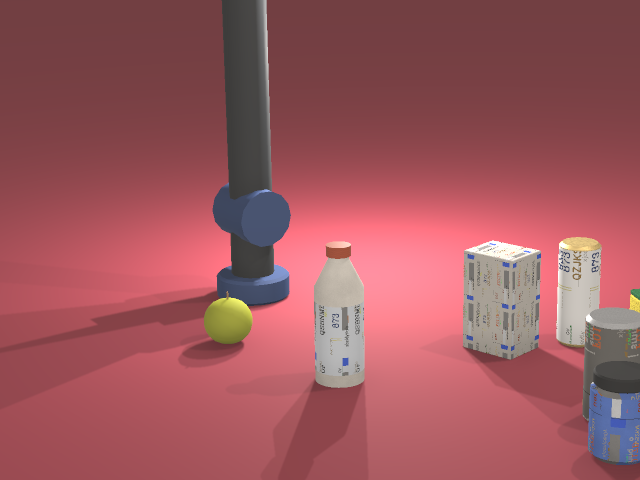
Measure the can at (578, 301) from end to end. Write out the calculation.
Physical size ≈ 13.9 cm
Edges: (577, 346), (580, 237)
Size in pixels = √((580 - 577)² + (346 - 237)²) = 109 px
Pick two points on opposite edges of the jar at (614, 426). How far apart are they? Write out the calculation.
Physical size ≈ 10.8 cm
Edges: (614, 361), (614, 464)
Size in pixels = 464 - 361 = 103 px
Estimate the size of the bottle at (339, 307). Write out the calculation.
Physical size ≈ 17.6 cm
Edges: (339, 241), (339, 387)
Size in pixels = 387 - 241 = 146 px
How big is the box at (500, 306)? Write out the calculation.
Physical size ≈ 14.3 cm
Edges: (499, 356), (502, 243)
Size in pixels = √((502 - 499)² + (356 - 243)²) = 113 px
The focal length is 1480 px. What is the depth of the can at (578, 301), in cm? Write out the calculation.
Depth = focal length · physical size / size in pixels = 1480 · 13.9 / 109 = 188.7 cm
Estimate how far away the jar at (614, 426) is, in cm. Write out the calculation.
Depth = focal length · physical size / size in pixels = 1480 · 10.8 / 103 = 155.2 cm
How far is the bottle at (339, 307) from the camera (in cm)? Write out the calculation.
Depth = focal length · physical size / size in pixels = 1480 · 17.6 / 146 = 178.4 cm
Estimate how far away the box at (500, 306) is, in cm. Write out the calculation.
Depth = focal length · physical size / size in pixels = 1480 · 14.3 / 113 = 187.3 cm
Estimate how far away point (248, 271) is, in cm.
208.2
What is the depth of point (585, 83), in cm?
380.3
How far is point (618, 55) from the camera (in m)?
4.25
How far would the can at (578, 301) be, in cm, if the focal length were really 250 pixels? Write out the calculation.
Depth = focal length · physical size / size in pixels = 250 · 13.9 / 109 = 31.9 cm
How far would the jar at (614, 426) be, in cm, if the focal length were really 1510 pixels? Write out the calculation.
Depth = focal length · physical size / size in pixels = 1510 · 10.8 / 103 = 158.3 cm
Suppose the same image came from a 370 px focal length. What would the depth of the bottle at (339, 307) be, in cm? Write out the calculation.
Depth = focal length · physical size / size in pixels = 370 · 17.6 / 146 = 44.6 cm
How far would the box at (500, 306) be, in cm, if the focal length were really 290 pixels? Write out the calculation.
Depth = focal length · physical size / size in pixels = 290 · 14.3 / 113 = 36.7 cm
